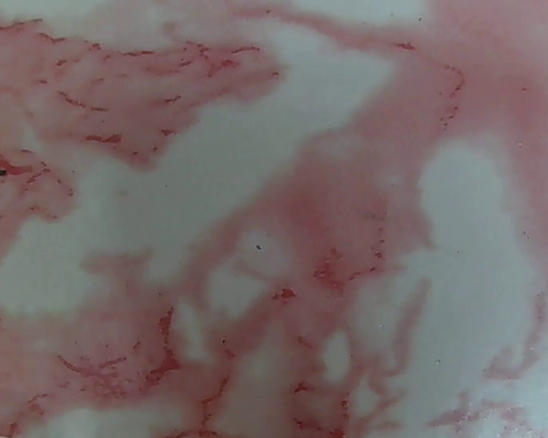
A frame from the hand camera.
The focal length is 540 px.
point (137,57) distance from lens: 3.2in
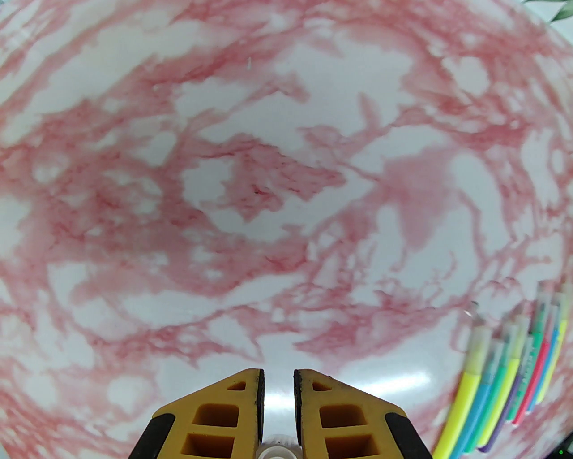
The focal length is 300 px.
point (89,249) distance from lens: 6.2in
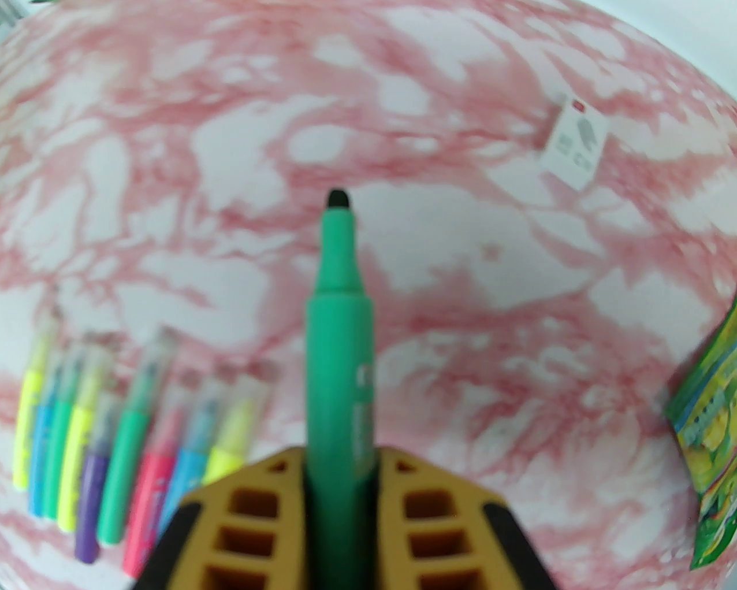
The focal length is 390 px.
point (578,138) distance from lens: 6.7in
